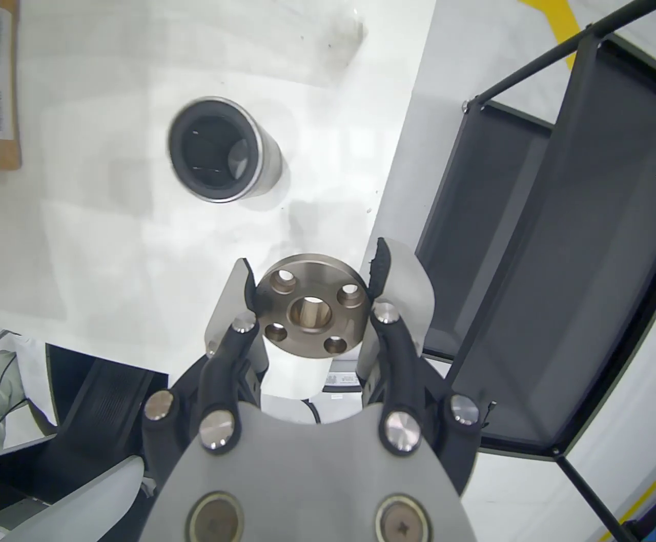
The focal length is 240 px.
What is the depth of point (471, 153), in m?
0.68
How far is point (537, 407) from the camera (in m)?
0.49
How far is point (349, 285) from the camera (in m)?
0.11
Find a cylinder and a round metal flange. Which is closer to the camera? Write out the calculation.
Cylinder: at (212, 138), depth ≈ 14.4 cm
Round metal flange: at (292, 305), depth ≈ 11.2 cm
Comparison: 11.2 < 14.4
Closer: round metal flange
